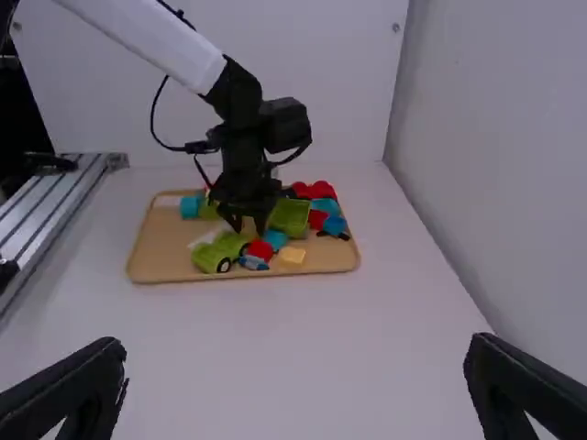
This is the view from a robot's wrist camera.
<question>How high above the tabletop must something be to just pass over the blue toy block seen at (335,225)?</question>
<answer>It reaches 1.2 inches.</answer>
